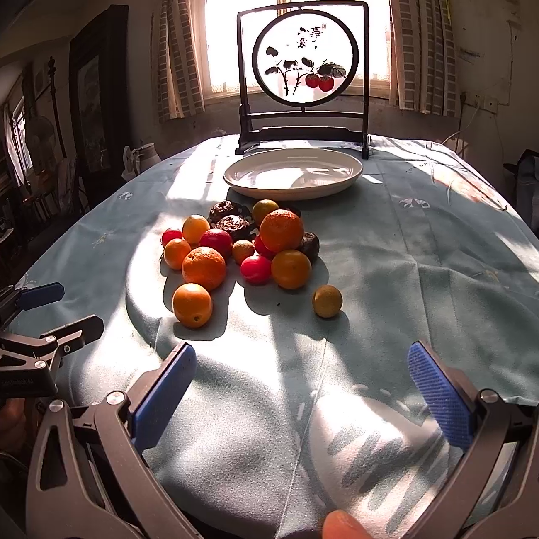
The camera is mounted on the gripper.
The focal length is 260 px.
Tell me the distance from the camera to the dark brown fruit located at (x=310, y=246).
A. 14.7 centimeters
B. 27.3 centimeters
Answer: B
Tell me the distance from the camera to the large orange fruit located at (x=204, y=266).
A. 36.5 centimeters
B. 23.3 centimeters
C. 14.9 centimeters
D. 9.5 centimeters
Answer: B
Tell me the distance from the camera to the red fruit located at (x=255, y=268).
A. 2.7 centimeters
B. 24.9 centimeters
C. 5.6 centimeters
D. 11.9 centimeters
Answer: B
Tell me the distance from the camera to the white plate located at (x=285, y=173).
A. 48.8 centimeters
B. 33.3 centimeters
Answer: A
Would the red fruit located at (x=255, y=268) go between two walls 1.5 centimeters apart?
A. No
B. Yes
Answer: A
